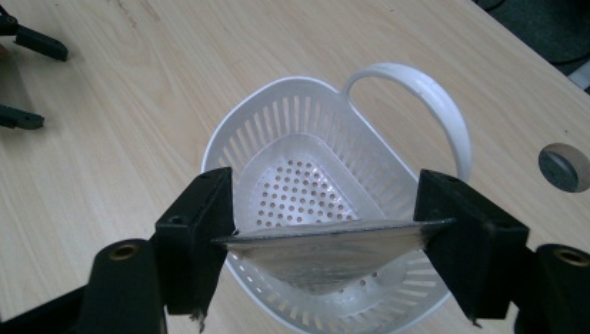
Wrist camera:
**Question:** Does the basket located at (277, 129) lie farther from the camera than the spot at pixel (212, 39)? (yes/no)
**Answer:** no

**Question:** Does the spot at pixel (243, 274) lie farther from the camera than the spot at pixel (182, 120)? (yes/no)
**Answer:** no

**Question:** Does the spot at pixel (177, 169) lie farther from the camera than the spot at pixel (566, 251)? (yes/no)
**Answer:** yes

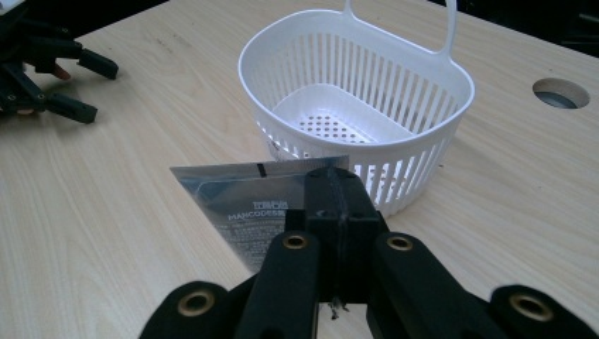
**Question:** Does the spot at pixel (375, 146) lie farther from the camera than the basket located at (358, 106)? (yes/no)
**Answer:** no

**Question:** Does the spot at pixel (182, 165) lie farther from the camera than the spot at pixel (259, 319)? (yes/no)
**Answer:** yes

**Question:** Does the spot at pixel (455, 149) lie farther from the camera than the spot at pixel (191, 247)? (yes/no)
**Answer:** yes

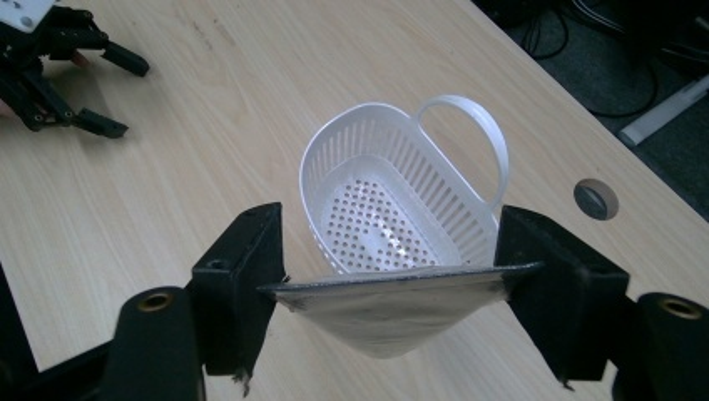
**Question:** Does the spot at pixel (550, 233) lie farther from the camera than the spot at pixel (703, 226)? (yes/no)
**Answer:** no

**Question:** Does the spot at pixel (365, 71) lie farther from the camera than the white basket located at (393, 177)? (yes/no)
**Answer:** yes

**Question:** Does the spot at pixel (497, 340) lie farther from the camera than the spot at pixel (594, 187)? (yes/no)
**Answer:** no

